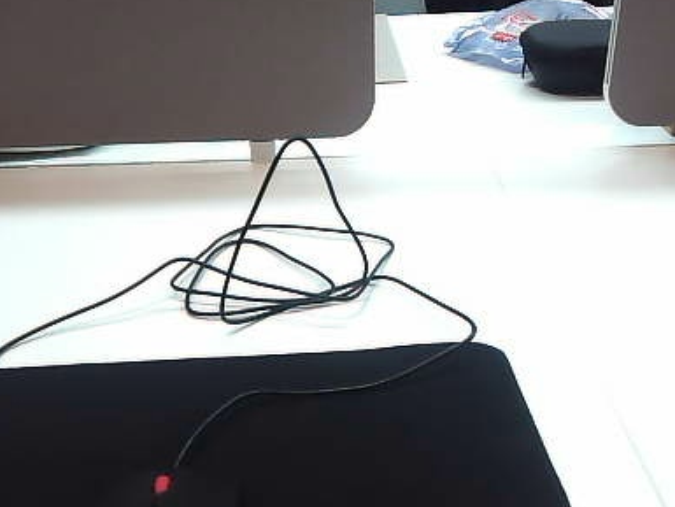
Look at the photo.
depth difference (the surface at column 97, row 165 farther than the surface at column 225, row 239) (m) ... 0.156
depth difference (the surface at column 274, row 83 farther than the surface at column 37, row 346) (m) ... 0.243
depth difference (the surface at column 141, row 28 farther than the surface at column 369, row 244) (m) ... 0.109
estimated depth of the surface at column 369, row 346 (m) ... 0.439
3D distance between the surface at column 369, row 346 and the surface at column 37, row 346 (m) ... 0.188
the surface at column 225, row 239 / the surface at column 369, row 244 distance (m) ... 0.104
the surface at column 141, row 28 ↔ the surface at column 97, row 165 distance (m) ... 0.133
